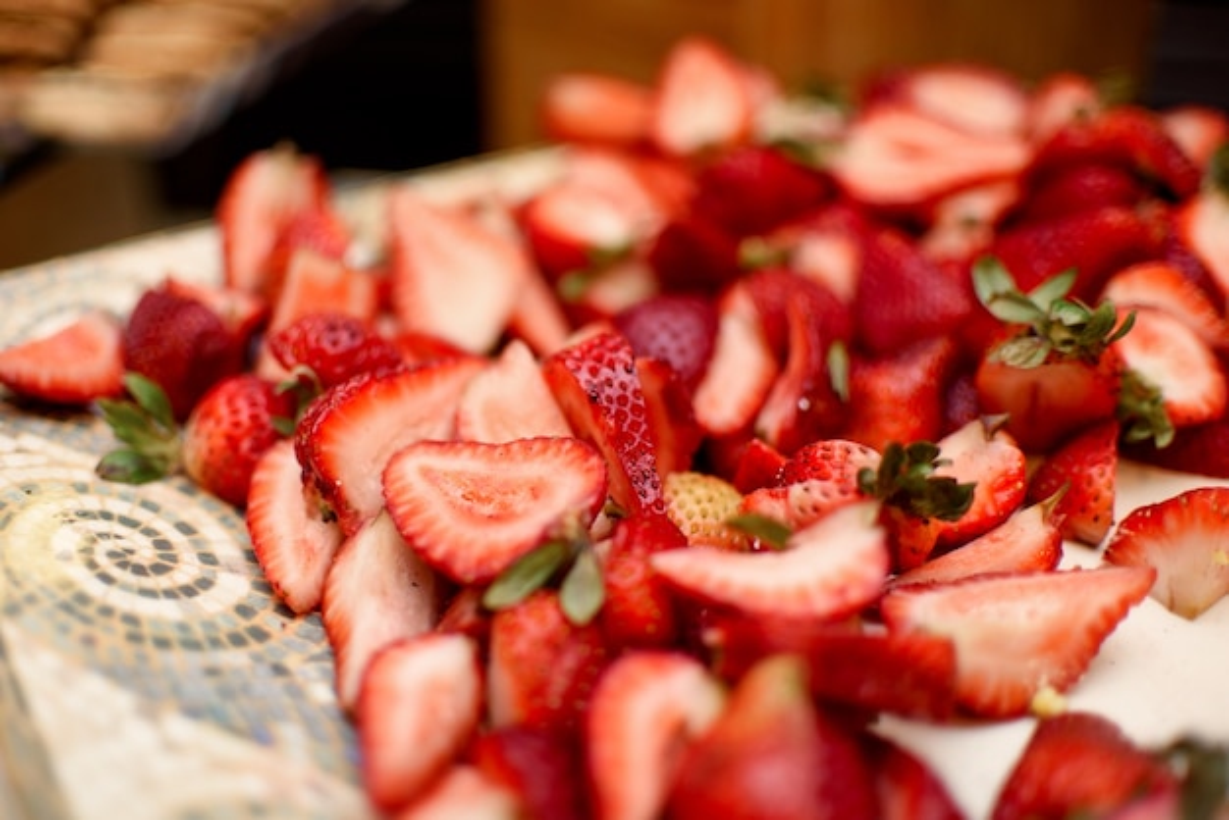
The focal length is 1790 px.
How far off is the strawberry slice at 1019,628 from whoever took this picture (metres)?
Estimated at 0.283 metres.
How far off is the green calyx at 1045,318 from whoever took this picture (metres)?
Estimated at 0.322 metres.
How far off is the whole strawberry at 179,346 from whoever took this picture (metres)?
Estimated at 0.351 metres.
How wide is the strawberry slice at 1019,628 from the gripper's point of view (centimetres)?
Maybe 2.2 centimetres.
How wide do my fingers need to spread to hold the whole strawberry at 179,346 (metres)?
Something like 0.022 metres.
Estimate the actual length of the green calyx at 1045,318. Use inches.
Roughly 1.0 inches at its longest.
